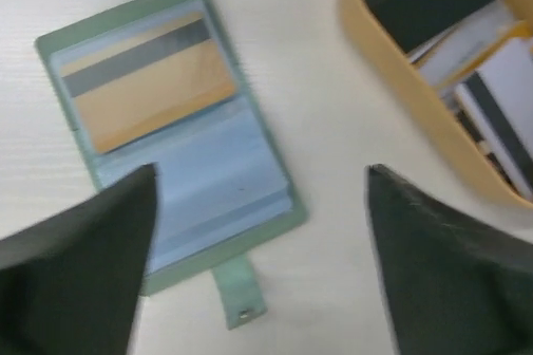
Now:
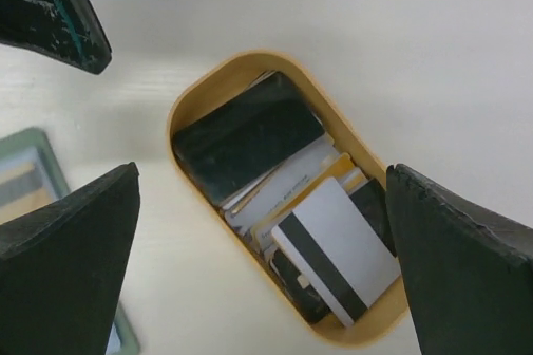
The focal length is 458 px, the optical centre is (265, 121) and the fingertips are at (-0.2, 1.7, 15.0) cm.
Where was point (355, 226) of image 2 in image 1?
out of view
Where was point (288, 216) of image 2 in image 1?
[471, 76]
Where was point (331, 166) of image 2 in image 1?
[508, 33]
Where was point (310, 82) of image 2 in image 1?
out of view
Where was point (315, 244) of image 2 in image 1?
[498, 110]
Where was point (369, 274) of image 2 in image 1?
out of view
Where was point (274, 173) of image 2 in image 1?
[450, 34]
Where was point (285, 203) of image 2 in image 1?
[462, 67]
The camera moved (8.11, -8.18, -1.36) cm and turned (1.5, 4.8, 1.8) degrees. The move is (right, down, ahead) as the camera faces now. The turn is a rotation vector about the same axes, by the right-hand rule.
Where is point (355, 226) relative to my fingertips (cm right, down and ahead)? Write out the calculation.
In image 1: out of view, so can't triangulate
Depth by eye ≈ 29.7 cm
Right of the camera = (x - centre x) × depth / focal length = (355 - 265) × 29.7 / 458 = 5.8 cm
Down from the camera = (y - centre y) × depth / focal length = (226 - 121) × 29.7 / 458 = 6.8 cm
From the fingertips = (right, down, depth) - fingertips = (5.8, 6.8, 29.7) - (-0.2, 1.7, 15.0) = (6.0, 5.1, 14.7) cm
Would closing now pinch that exact spot? no
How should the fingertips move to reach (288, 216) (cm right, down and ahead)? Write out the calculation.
In image 1: (471, 76)
Lens distortion: small
Corrected for the turn = (471, 76) rotated by (-1.5, -4.8, -1.8) degrees = (425, 84)
Parallax in x = 425 - 288 = 137 px
Pixels from centre = 425 - 265 = 160 px
Depth = (focal length × move right - pixels from centre × move ahead) / parallax = (458 × 8.11 - 160 × (-1.36)) / 137 = (3714.38 - (-217.6)) / 137 = 3931.98 / 137 = 28.7 cm
Right of the camera = (x - centre x) × depth / focal length = (288 - 265) × 28.7 / 458 = 1.4 cm
Down from the camera = (y - centre y) × depth / focal length = (216 - 121) × 28.7 / 458 = 6.0 cm
From the fingertips = (right, down, depth) - fingertips = (1.4, 6.0, 28.7) - (-0.2, 1.7, 15.0) = (1.6, 4.3, 13.7) cm
Would closing now pinch that exact spot? no
